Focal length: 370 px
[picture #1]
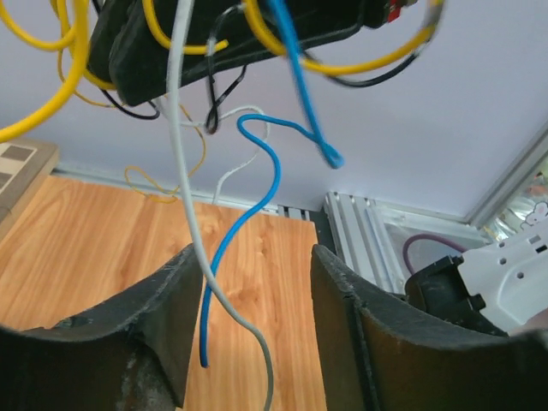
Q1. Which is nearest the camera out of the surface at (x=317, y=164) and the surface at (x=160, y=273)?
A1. The surface at (x=160, y=273).

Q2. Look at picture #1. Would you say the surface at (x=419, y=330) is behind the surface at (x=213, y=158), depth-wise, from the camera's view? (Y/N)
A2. N.

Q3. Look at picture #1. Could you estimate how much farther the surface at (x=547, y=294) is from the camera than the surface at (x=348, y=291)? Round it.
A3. 8 in.

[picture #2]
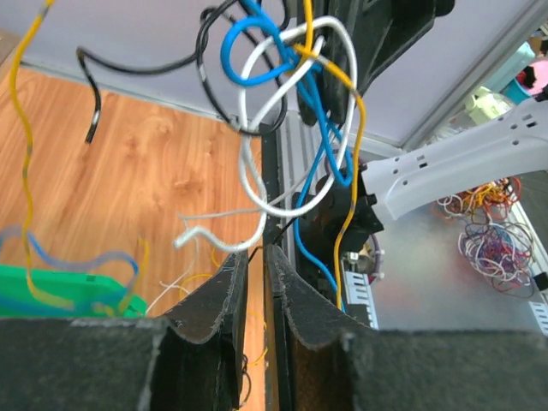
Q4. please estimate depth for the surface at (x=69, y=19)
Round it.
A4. 22 in.

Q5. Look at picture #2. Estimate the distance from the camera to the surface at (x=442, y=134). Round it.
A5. 30 in.

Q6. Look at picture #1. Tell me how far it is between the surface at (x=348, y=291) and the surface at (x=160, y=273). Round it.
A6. 2 in.

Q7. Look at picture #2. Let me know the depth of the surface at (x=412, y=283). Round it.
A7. 23 in.

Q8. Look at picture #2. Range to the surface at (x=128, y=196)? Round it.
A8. 19 in.

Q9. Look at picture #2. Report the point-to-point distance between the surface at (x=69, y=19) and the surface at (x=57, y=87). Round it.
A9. 5 in.

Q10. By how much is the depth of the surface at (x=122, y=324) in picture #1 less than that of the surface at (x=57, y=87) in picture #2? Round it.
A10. 19 in.

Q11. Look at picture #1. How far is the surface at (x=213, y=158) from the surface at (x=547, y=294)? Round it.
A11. 18 in.

